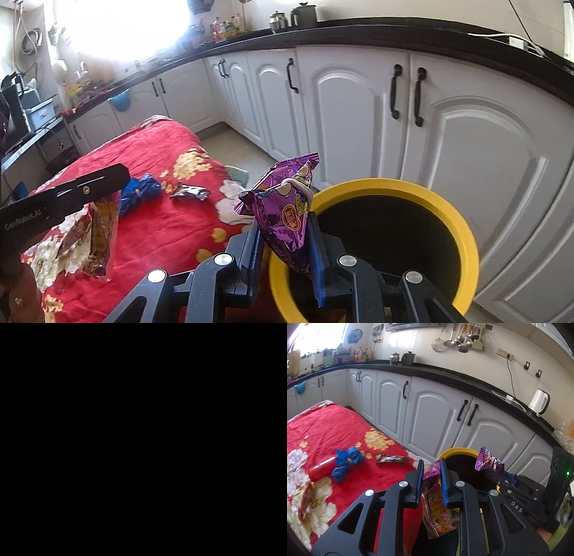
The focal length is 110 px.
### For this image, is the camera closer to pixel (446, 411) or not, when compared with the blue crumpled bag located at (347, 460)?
no

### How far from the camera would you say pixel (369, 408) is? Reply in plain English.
The depth at pixel (369, 408) is 40.8 inches.

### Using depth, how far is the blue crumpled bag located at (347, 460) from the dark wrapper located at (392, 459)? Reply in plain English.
The actual distance between the blue crumpled bag located at (347, 460) and the dark wrapper located at (392, 459) is close to 4.3 inches.

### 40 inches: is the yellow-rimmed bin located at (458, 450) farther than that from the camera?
no

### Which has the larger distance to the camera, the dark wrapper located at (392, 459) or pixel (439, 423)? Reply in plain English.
Of the pair the dark wrapper located at (392, 459) and pixel (439, 423), the one farther out is pixel (439, 423).

